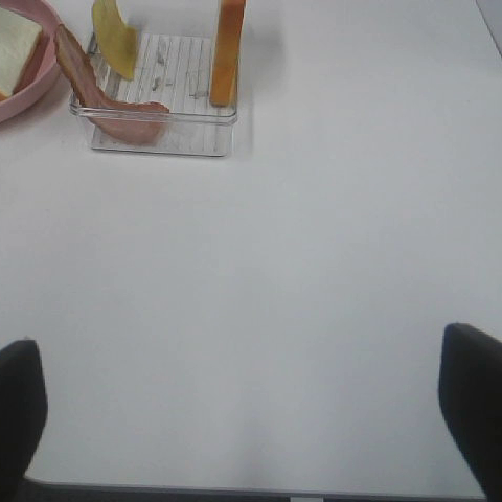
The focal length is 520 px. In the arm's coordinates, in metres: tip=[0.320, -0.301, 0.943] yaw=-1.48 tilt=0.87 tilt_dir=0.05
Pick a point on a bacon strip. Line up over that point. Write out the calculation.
Bacon strip: at (73, 62)
Where the gripper would land: (207, 462)
Gap right in the picture ≈ -0.112 m
Gap up in the picture ≈ 0.283 m
Picture right, in the arm's axes = (cos(yaw), sin(yaw)) = (cos(-1.48), sin(-1.48)) = (0.091, -0.996)
Picture up, in the arm's axes = (-sin(yaw), cos(yaw)) = (0.996, 0.091)
Move = gap right × picture right + gap up × picture up = -0.112 × (0.091, -0.996) + 0.283 × (0.996, 0.091) = (0.272, 0.137) m
New position = tip + move = (0.320, -0.301) + (0.272, 0.137) = (0.592, -0.164) m
Length of the move = √(0.272² + 0.137²) = 0.305 m
Lined up before the move (within 0.02 m)? 0.305 ≥ 0.02, so no
